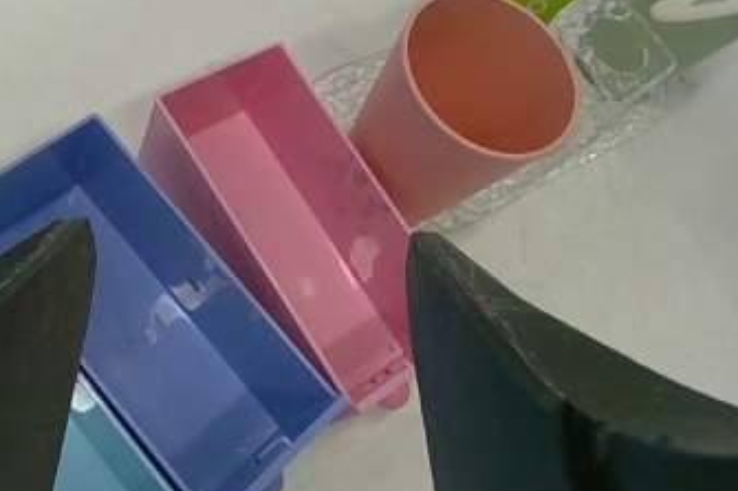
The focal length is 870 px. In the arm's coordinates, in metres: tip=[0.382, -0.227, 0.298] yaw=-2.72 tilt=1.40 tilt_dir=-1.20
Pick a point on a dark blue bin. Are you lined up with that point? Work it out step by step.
Dark blue bin: at (194, 366)
Going straight down, the gripper lands at: (88, 476)
Gap right in the picture ≈ 0.045 m
Gap up in the picture ≈ 0.053 m
Picture right, in the arm's axes = (cos(yaw), sin(yaw)) = (cos(-2.72), sin(-2.72)) = (-0.912, -0.409)
Picture up, in the arm's axes = (-sin(yaw), cos(yaw)) = (0.409, -0.912)
Move = gap right · picture right + gap up · picture up = 0.045 · (-0.912, -0.409) + 0.053 · (0.409, -0.912) = (-0.019, -0.067) m
New position = tip + move = (0.382, -0.227) + (-0.019, -0.067) = (0.363, -0.294) m
Distance to move = √((-0.019)² + (-0.067)²) = 0.070 m
Lined up (within 0.02 m)? 0.070 ≥ 0.02, so no
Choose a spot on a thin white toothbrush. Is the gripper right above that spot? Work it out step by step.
Thin white toothbrush: at (692, 5)
Going straight down, the gripper lands at: (88, 476)
Gap right in the picture ≈ 0.273 m
Gap up in the picture ≈ 0.232 m
Picture right, in the arm's axes = (cos(yaw), sin(yaw)) = (cos(-2.72), sin(-2.72)) = (-0.912, -0.409)
Picture up, in the arm's axes = (-sin(yaw), cos(yaw)) = (0.409, -0.912)
Move = gap right · picture right + gap up · picture up = 0.273 · (-0.912, -0.409) + 0.232 · (0.409, -0.912) = (-0.154, -0.323) m
New position = tip + move = (0.382, -0.227) + (-0.154, -0.323) = (0.228, -0.550) m
Distance to move = √((-0.154)² + (-0.323)²) = 0.358 m
Lined up (within 0.02 m)? 0.358 ≥ 0.02, so no
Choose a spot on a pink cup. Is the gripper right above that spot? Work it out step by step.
Pink cup: at (472, 97)
Going straight down, the gripper lands at: (88, 476)
Gap right in the picture ≈ 0.166 m
Gap up in the picture ≈ 0.184 m
Picture right, in the arm's axes = (cos(yaw), sin(yaw)) = (cos(-2.72), sin(-2.72)) = (-0.912, -0.409)
Picture up, in the arm's axes = (-sin(yaw), cos(yaw)) = (0.409, -0.912)
Move = gap right · picture right + gap up · picture up = 0.166 · (-0.912, -0.409) + 0.184 · (0.409, -0.912) = (-0.076, -0.236) m
New position = tip + move = (0.382, -0.227) + (-0.076, -0.236) = (0.306, -0.463) m
Distance to move = √((-0.076)² + (-0.236)²) = 0.248 m
Lined up (within 0.02 m)? 0.248 ≥ 0.02, so no
